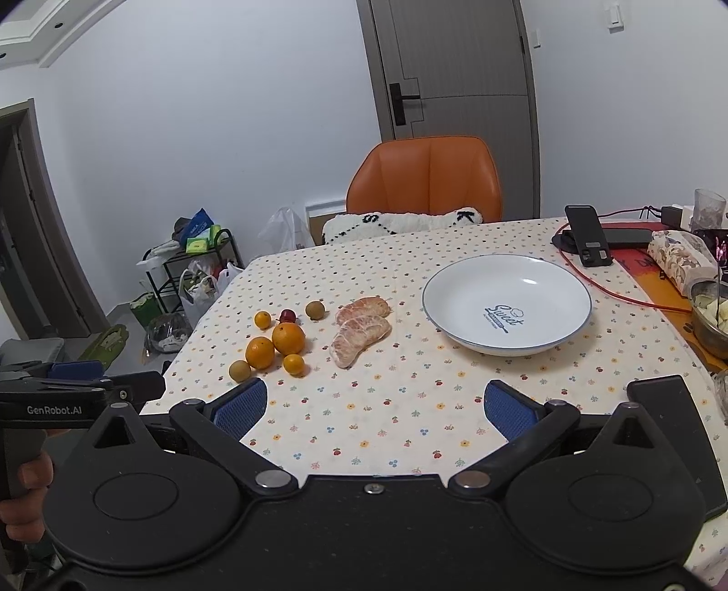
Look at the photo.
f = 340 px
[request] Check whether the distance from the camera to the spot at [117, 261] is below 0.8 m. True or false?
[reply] false
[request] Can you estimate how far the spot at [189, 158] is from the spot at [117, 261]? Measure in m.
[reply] 1.096 m
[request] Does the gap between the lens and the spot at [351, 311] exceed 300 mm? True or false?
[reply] true
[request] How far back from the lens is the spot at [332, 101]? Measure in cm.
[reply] 158.0 cm
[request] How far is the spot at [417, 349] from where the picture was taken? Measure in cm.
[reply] 38.6 cm
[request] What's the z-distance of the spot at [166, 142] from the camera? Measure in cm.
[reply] 165.1 cm
